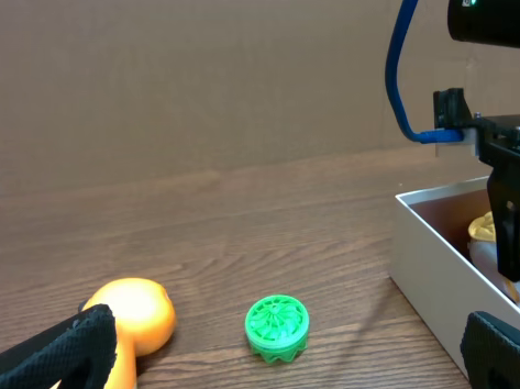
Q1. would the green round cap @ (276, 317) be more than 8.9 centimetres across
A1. No

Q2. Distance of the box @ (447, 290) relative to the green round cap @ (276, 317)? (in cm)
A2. Roughly 13.0 centimetres

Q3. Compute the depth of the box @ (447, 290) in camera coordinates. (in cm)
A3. Roughly 24.8 centimetres

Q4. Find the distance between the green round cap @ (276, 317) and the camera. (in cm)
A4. Roughly 28.5 centimetres

